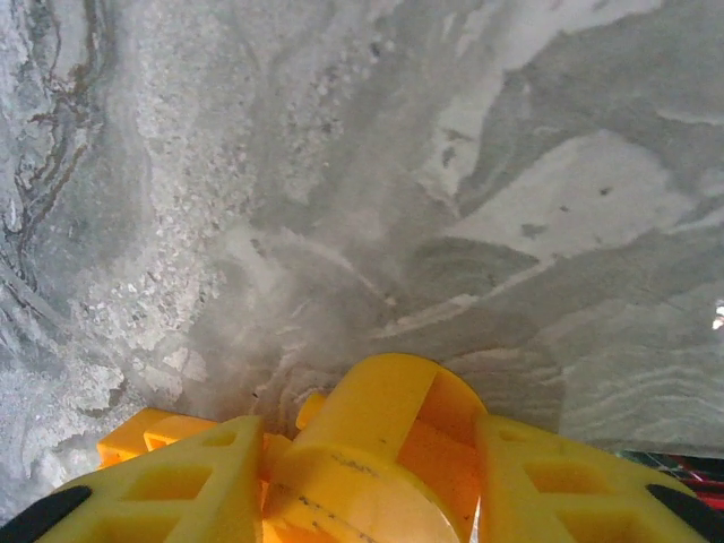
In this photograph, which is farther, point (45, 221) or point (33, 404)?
point (33, 404)

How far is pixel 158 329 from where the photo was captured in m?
0.131

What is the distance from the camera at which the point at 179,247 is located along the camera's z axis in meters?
0.116

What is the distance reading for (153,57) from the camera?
0.322ft

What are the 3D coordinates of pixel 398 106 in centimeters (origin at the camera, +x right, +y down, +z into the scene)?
(0.6, -3.0, 8.1)

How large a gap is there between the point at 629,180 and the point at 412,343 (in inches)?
2.03

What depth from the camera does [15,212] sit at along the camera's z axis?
0.139 metres

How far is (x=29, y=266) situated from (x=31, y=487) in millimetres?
134

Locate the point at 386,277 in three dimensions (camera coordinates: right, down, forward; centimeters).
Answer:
(0.5, 0.1, 9.4)

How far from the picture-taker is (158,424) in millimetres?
133

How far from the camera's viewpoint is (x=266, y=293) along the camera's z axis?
0.109 metres

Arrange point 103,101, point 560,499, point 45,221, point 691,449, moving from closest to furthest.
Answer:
point 560,499 → point 691,449 → point 103,101 → point 45,221

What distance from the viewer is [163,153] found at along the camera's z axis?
0.107m

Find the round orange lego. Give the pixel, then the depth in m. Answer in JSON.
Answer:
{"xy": [389, 447], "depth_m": 0.074}

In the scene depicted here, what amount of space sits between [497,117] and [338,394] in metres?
0.060

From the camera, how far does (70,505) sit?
6.0 cm

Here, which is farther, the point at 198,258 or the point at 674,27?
the point at 198,258

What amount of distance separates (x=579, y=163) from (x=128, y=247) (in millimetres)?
114
